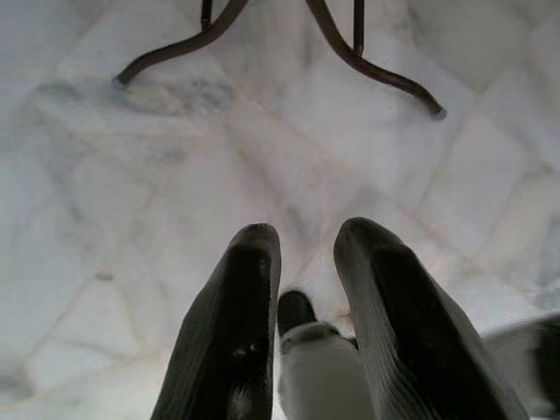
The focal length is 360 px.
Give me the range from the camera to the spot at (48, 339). 25.1 inches
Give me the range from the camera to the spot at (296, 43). 29.0 inches
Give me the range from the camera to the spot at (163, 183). 26.7 inches
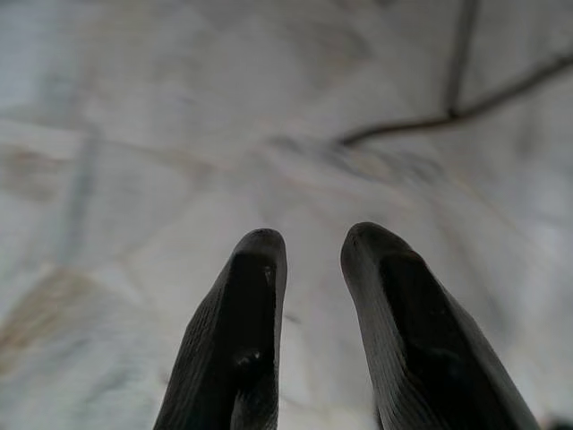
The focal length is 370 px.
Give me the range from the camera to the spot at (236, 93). 34.5 inches
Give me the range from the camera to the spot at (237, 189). 32.2 inches
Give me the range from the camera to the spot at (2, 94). 38.6 inches
